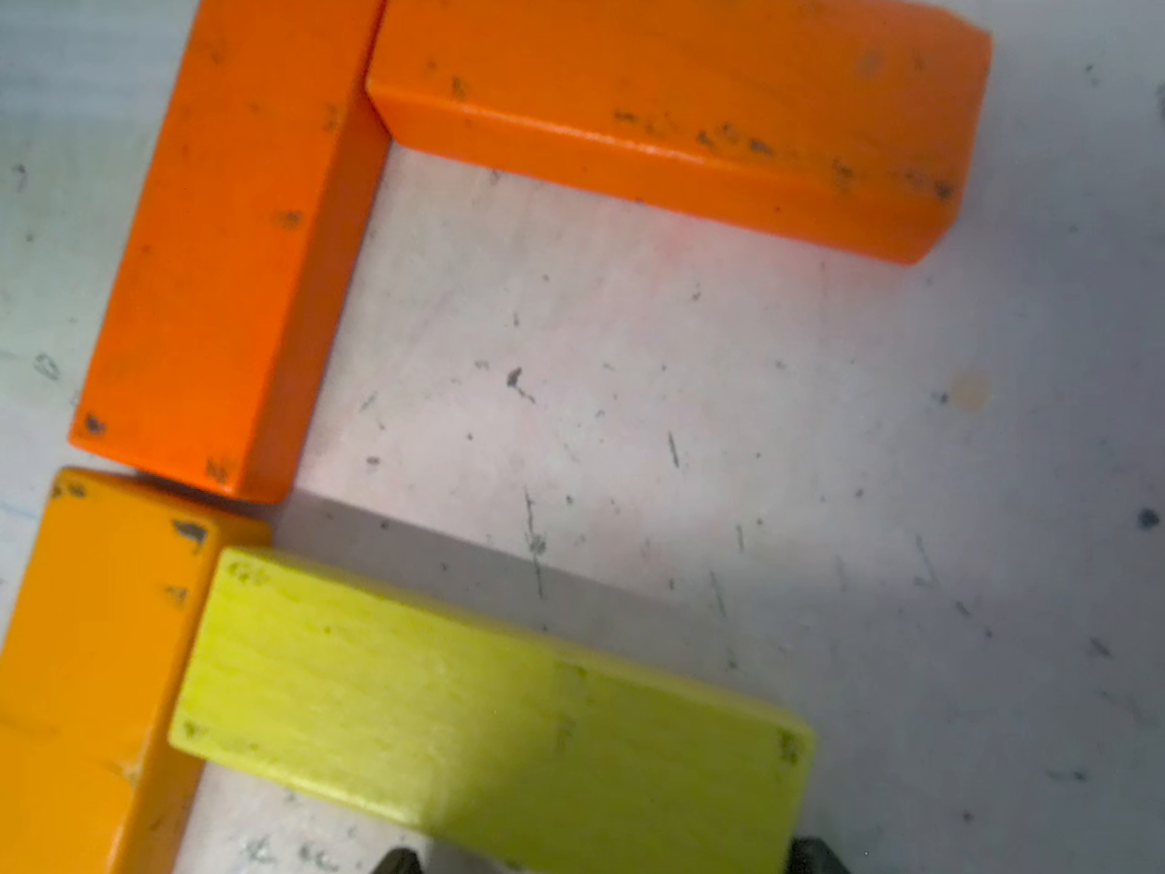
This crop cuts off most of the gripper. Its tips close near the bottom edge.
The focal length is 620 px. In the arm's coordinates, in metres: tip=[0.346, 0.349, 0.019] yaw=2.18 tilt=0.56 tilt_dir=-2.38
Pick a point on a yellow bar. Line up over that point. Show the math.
Yellow bar: at (491, 737)
Going straight down, the gripper lands at: (592, 870)
Offset right in the picture ≈ -0.013 m
Offset up in the picture ≈ 0.020 m
Picture right, in the arm's axes = (cos(yaw), sin(yaw)) = (cos(2.18), sin(2.18)) = (-0.572, 0.820)
Picture up, in the arm's axes = (-sin(yaw), cos(yaw)) = (-0.820, -0.572)
Move = offset right * picture right + offset up * picture up = -0.013 * (-0.572, 0.820) + 0.020 * (-0.820, -0.572) = (-0.009, -0.022) m
Goal = tip + move = (0.346, 0.349) + (-0.009, -0.022) = (0.337, 0.327) m
Distance to move = sqrt((-0.009)^2 + (-0.022)^2) = 0.024 m
Lined up to begin with (within 0.02 m)? 0.024 >= 0.02, so no
